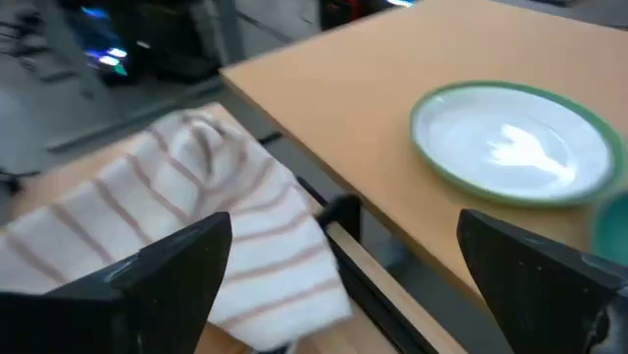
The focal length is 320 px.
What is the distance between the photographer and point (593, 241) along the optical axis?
0.319 m

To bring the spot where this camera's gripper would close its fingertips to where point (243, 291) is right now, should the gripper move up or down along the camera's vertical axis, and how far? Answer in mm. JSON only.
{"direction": "down", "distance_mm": 70}

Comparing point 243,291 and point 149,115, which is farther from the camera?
point 149,115

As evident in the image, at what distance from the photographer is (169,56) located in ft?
7.012

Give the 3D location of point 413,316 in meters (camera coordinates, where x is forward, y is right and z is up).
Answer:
(0.287, 0.090, -0.126)

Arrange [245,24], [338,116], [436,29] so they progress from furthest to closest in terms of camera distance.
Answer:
1. [245,24]
2. [436,29]
3. [338,116]

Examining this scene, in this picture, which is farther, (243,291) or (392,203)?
(392,203)

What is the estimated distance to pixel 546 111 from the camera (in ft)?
1.517

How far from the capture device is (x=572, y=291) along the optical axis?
2.55 inches

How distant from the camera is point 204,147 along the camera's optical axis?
29.0 cm

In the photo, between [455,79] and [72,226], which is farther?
[455,79]

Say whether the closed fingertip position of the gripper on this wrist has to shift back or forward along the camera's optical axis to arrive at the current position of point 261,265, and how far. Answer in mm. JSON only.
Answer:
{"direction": "forward", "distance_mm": 151}

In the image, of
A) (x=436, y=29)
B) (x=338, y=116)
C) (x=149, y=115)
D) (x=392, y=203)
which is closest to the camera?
(x=392, y=203)

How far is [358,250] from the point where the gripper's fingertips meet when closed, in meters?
0.242

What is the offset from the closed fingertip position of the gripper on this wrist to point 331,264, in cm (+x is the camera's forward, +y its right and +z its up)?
(15.0, 0.4, -5.2)

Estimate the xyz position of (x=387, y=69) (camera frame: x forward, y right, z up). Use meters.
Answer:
(0.639, 0.147, 0.216)

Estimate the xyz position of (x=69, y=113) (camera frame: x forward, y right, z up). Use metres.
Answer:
(2.058, -1.601, 0.412)

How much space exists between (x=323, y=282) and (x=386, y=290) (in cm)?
9.0

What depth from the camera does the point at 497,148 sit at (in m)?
0.433

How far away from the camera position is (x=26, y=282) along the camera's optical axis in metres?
0.237

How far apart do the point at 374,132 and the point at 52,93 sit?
269.5 centimetres

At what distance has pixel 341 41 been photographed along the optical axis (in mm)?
751

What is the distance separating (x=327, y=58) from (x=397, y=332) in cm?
57.3

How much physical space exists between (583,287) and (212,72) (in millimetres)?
2354

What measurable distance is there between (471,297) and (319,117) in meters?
0.346

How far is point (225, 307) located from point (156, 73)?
94.50 inches

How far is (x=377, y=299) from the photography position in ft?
0.976
